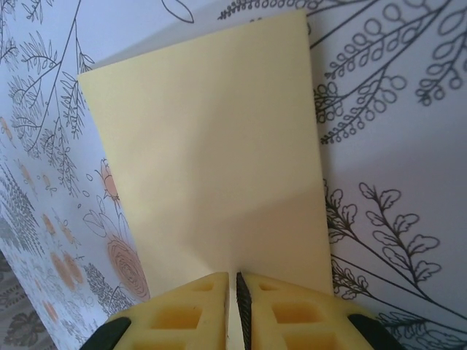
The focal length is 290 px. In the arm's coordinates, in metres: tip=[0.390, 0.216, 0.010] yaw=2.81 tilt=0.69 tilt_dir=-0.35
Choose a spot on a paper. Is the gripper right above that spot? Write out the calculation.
Paper: at (205, 119)
Spot straight below the gripper: (240, 282)
Error right in the picture ≈ -0.009 m
Error up in the picture ≈ 0.053 m
Picture right, in the arm's axes = (cos(yaw), sin(yaw)) = (cos(2.81), sin(2.81)) = (-0.946, 0.326)
Picture up, in the arm's axes = (-sin(yaw), cos(yaw)) = (-0.326, -0.946)
Move = error right · picture right + error up · picture up = -0.009 · (-0.946, 0.326) + 0.053 · (-0.326, -0.946) = (-0.009, -0.053) m
Goal = tip + move = (0.390, 0.216) + (-0.009, -0.053) = (0.381, 0.163) m
Length of the move = √((-0.009)² + (-0.053)²) = 0.054 m
Lined up (within 0.02 m)? 0.054 ≥ 0.02, so no
